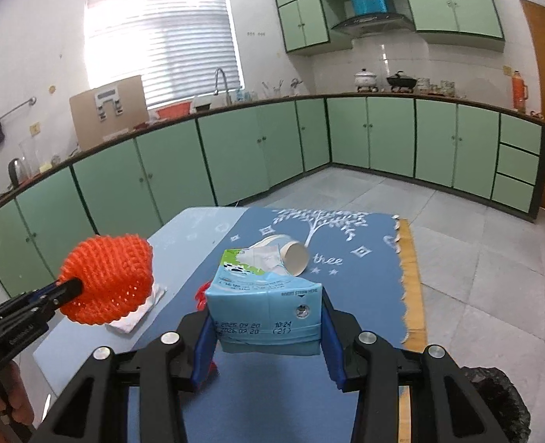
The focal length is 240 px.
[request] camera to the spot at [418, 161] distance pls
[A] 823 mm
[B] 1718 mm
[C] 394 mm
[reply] B
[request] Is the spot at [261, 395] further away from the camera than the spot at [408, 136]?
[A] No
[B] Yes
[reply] A
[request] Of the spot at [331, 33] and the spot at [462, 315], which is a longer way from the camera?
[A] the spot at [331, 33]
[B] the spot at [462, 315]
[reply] A
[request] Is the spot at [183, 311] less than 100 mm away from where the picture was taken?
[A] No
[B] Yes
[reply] A
